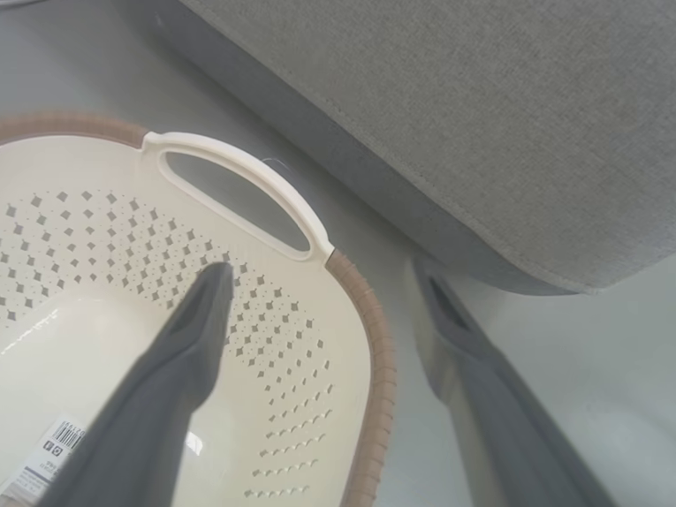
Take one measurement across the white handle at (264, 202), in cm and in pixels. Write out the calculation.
Actual size ≈ 10.5 cm
Edge pixels: (153, 132), (331, 244)
Size in pixels = √((331 - 153)² + (244 - 132)²) = 210 px
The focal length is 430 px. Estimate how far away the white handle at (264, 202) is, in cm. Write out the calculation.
Depth = focal length × actual size / size in pixels = 430 × 10.5 / 210 = 21.5 cm
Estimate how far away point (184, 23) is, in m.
0.375
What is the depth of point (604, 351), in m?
0.474
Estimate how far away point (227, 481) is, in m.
0.264
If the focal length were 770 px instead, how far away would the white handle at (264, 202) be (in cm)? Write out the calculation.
Depth = focal length × actual size / size in pixels = 770 × 10.5 / 210 = 38.5 cm
